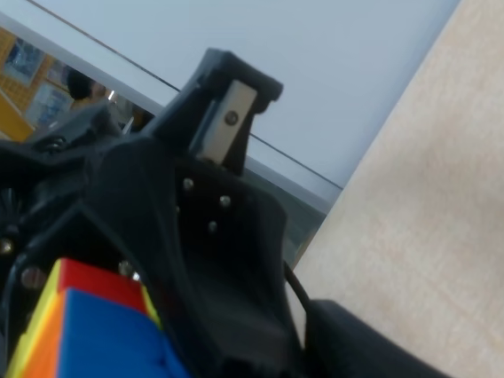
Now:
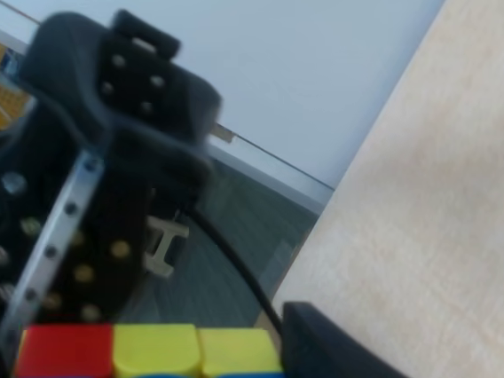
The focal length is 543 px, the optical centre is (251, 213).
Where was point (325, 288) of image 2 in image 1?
[331, 287]
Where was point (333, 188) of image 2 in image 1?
[341, 187]
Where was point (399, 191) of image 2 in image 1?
[408, 192]
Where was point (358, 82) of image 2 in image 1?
[369, 82]
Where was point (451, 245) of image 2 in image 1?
[460, 248]
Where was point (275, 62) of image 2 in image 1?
[287, 60]
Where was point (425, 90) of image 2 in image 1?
[437, 91]
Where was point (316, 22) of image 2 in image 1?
[329, 21]
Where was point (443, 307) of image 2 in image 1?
[450, 309]
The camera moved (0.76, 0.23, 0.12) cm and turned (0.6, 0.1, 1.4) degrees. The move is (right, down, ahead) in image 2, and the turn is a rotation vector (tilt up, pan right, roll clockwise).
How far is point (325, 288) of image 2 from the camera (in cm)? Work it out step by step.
Match in image 1: (331, 287)
Lens distortion: small
Corrected for the turn = (331, 287) rotated by (-0.6, -0.1, -1.4) degrees = (332, 291)
Shift in x = 332 - 325 = 7 px, too small to triangulate
Depth: about 54.6 cm
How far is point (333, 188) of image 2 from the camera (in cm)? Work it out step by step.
Match in image 1: (341, 187)
Lens distortion: small
Corrected for the turn = (341, 187) rotated by (-0.6, -0.1, -1.4) degrees = (339, 191)
Shift in x = 339 - 333 = 6 px, too small to triangulate
Depth: about 60.4 cm
